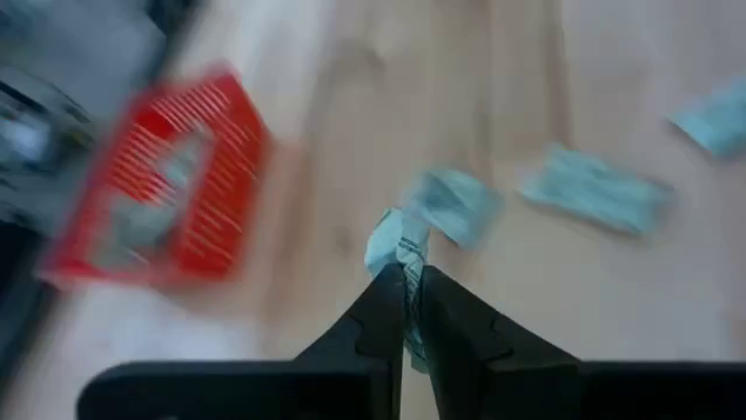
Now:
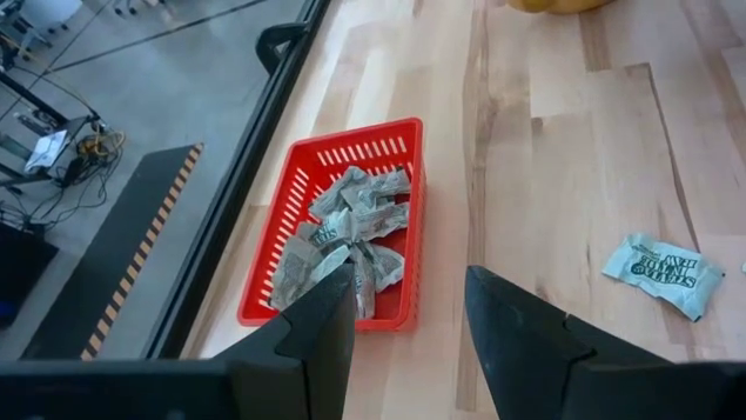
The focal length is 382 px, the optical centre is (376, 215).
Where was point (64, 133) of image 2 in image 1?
[46, 126]
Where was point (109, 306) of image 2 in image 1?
hidden
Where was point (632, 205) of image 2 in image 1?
[441, 137]
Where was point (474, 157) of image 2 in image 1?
[316, 103]
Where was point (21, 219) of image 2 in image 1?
[9, 211]
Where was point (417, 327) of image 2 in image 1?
[235, 278]
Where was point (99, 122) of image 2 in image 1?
[82, 113]
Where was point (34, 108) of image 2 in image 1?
[17, 103]
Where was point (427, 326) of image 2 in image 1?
[243, 276]
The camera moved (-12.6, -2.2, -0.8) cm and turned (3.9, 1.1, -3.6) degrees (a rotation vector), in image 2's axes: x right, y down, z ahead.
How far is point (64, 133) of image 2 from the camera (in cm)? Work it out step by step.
Same point in image 1: (46, 126)
Lens distortion: small
Corrected for the turn = (46, 126) rotated by (-3.9, -1.1, 3.6) degrees = (44, 131)
Disparity in x = 44 − 64 = -20 px
Pixels from centre = 44 − 376 = -332 px
Depth = (focal length × move right − pixels from centre × move ahead) / disparity = (382 × (-12.6) − (-332) × (-0.8)) / (-20) = (-4813.2 − 265.6) / (-20) = -5078.8 / (-20) = 253.9 cm
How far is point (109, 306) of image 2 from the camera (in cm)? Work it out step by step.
Same point in image 1: hidden, so can't triangulate
Depth ≈ 164.9 cm
